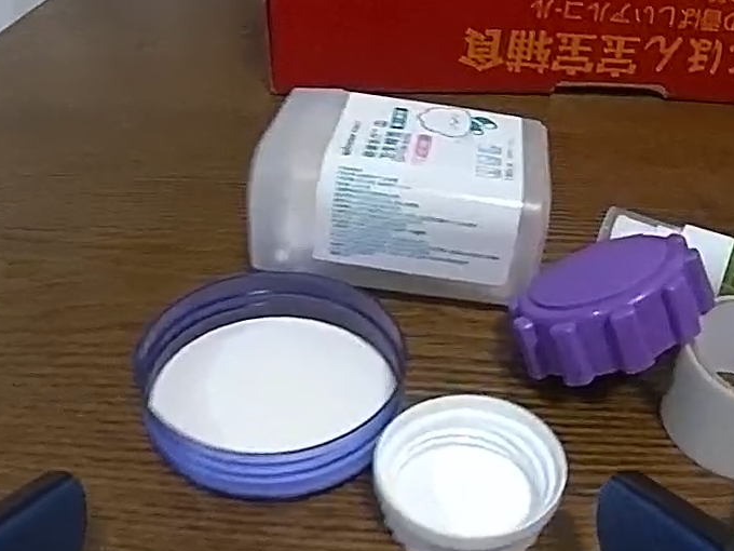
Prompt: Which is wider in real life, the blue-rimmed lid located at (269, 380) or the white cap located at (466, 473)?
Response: The blue-rimmed lid

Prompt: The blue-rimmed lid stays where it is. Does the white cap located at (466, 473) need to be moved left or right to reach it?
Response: Left

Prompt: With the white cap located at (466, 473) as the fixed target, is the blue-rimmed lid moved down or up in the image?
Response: Down

